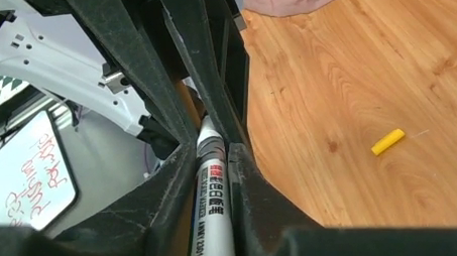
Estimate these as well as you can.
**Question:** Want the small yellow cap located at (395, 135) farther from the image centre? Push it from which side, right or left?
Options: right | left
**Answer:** left

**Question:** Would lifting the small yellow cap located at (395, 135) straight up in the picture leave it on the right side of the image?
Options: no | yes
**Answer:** yes

